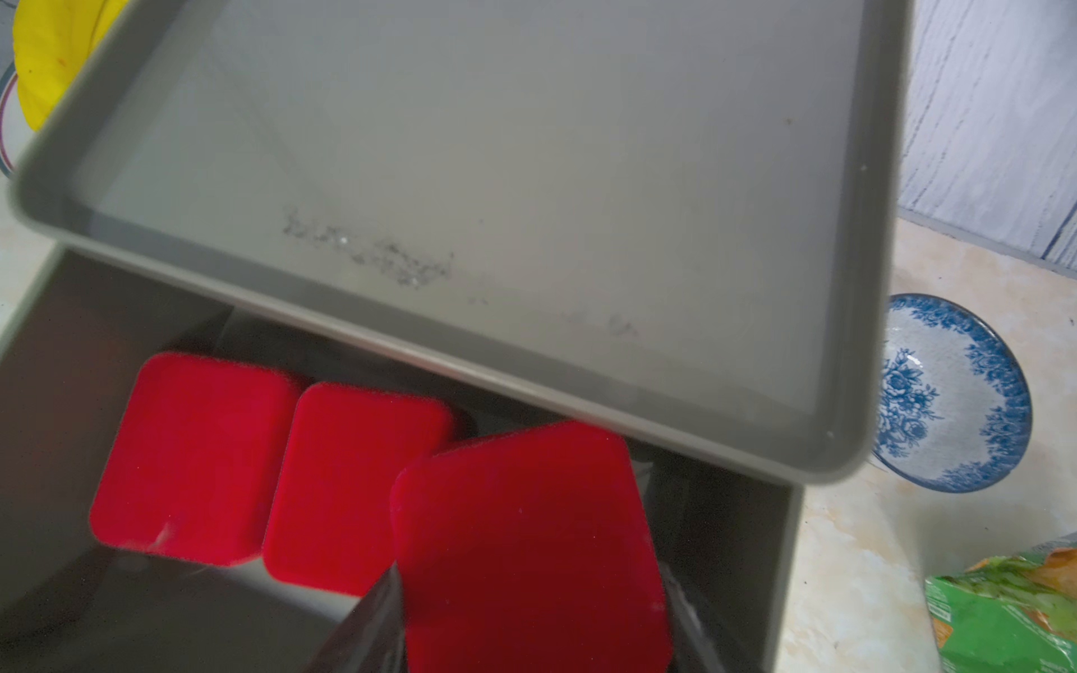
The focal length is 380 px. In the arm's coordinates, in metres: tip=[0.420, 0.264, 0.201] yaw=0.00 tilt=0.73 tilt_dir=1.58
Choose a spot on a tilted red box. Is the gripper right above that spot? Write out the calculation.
Tilted red box: pixel (525, 524)
Where the gripper would land: (534, 571)
Gap right in the picture ≈ -0.001 m
Gap up in the picture ≈ 0.013 m
Picture right, in the arm's axes = (cos(yaw), sin(yaw)) = (cos(0.00), sin(0.00)) = (1.000, 0.000)
Picture up, in the arm's axes = (-sin(yaw), cos(yaw)) = (0.000, 1.000)
Move = gap right * picture right + gap up * picture up = -0.001 * (1.000, 0.000) + 0.013 * (0.000, 1.000) = (-0.001, 0.013) m
Target = tip + move = (0.420, 0.264) + (-0.001, 0.013) = (0.419, 0.277) m
Length of the move = sqrt((-0.001)^2 + 0.013^2) = 0.013 m
Lined up (within 0.02 m)? 0.013 < 0.02, so yes
